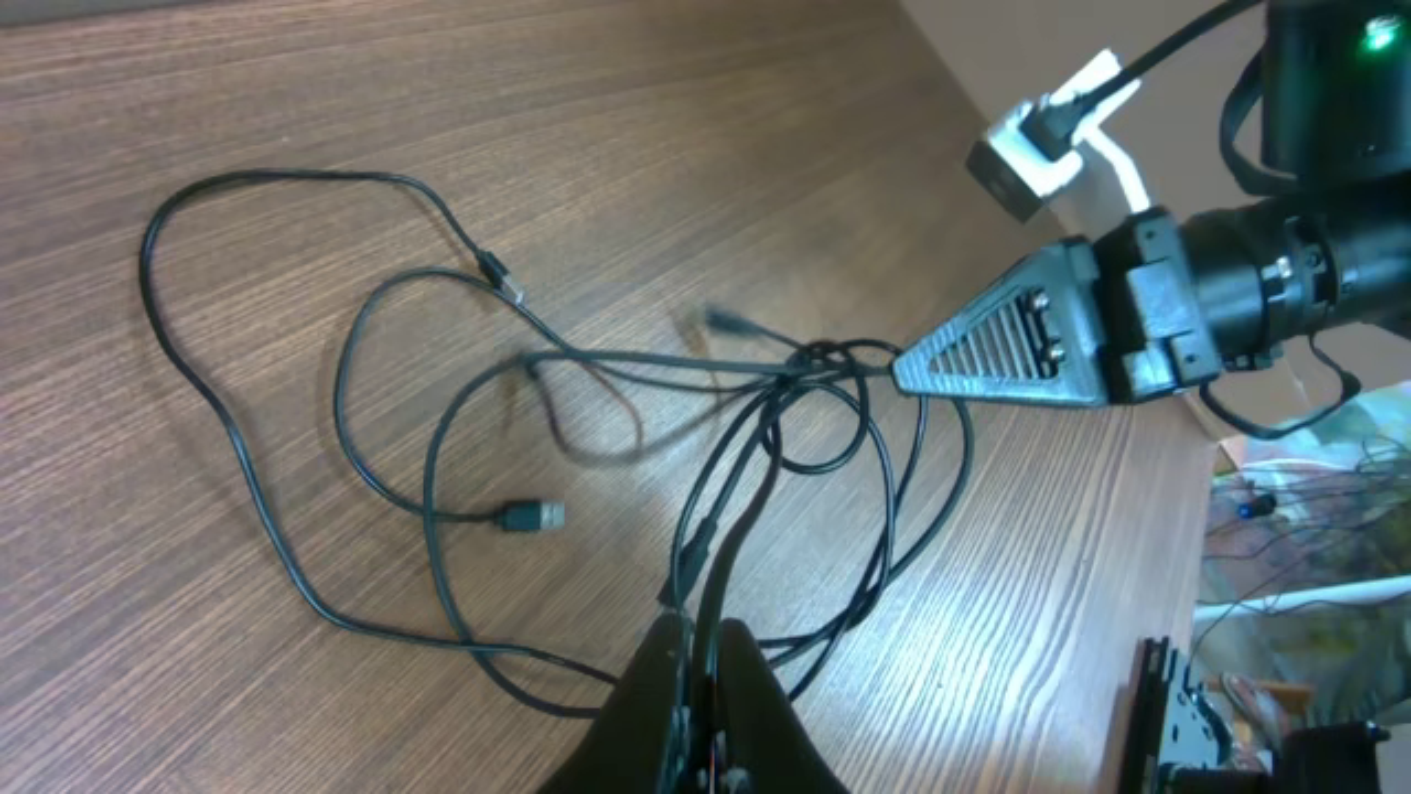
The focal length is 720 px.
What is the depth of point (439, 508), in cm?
32.3
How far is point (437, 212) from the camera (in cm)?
37.9
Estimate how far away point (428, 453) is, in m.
0.328
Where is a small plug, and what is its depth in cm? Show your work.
Location: (525, 517)
Edge pixels: (499, 516), (563, 516)
Size in pixels = 563 - 499 = 64 px
True size ~ 3.2 cm
Distance = focal length * true size / size in pixels = 720 * 3.2 / 64 = 36.0 cm
